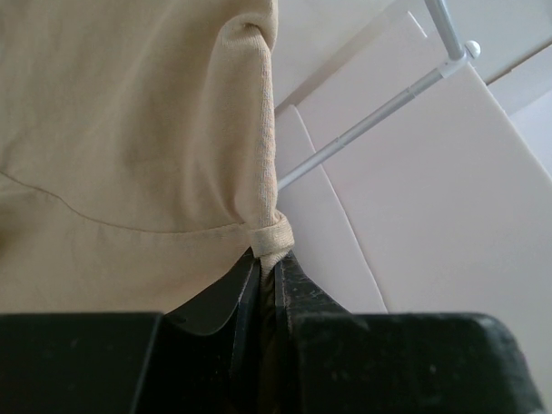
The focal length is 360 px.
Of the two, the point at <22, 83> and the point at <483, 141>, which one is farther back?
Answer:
point at <483, 141>
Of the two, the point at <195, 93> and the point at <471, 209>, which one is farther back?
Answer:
point at <471, 209>
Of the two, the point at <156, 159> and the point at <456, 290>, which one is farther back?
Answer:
point at <456, 290>
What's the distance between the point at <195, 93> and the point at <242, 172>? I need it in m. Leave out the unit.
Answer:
0.053
